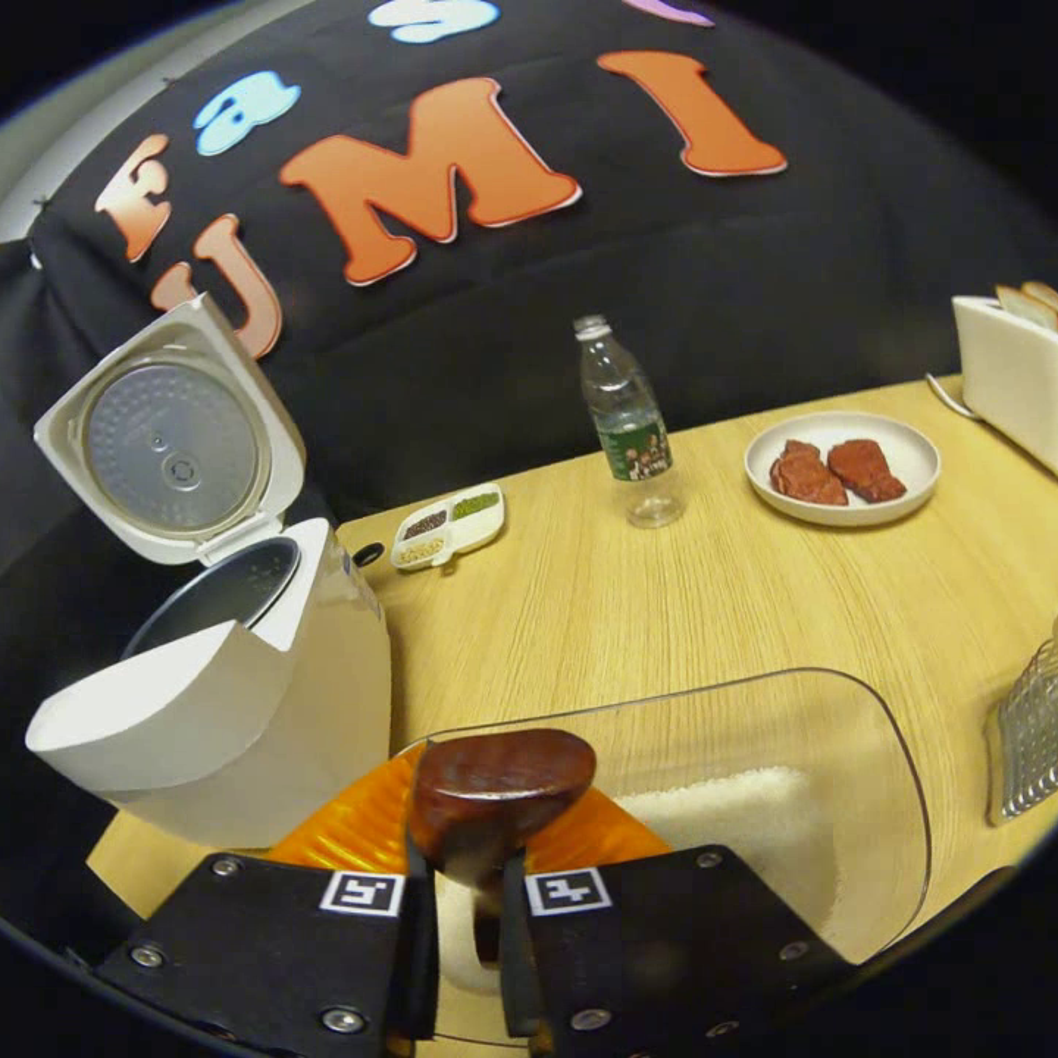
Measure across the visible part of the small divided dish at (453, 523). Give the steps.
Physical size ≈ 17.6 cm
Edges: (391, 556), (502, 500)
Size in pixels = √((502 − 391)² + (556 − 500)²) = 124 px
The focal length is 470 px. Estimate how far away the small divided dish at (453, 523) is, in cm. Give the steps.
Depth = focal length × physical size ÷ size in pixels = 470 × 17.6 ÷ 124 = 66.7 cm
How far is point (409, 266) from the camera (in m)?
0.557
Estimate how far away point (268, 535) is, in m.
0.434
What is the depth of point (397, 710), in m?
0.382
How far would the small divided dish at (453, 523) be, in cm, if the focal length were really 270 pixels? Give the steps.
Depth = focal length × physical size ÷ size in pixels = 270 × 17.6 ÷ 124 = 38.3 cm
